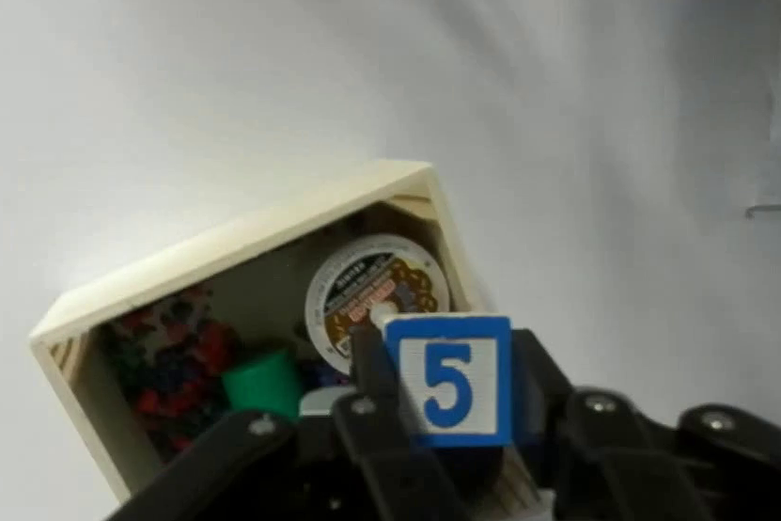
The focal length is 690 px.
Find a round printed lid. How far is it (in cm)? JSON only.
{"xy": [390, 280], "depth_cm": 22.3}
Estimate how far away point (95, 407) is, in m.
0.213
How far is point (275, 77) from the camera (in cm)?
25.3
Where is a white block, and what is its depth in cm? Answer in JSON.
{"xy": [448, 398], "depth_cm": 15.9}
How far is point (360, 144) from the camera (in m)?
0.264
